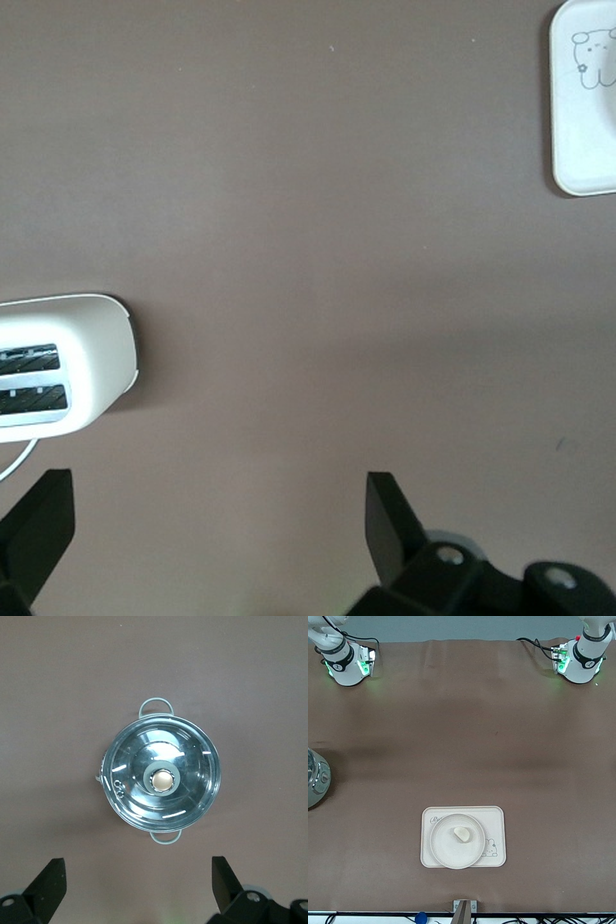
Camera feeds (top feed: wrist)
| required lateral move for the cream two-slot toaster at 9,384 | left |
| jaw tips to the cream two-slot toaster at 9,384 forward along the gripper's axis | 342 millimetres |
